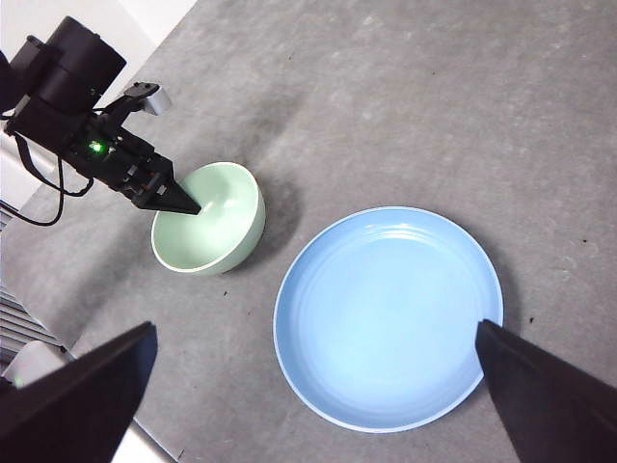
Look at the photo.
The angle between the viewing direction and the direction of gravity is 38 deg.
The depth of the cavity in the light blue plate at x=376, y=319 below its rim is 2.2 cm.
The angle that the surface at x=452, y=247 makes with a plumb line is 36 deg.
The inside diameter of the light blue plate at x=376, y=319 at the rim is 18.6 cm.
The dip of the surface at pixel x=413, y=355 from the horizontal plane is 1 deg.
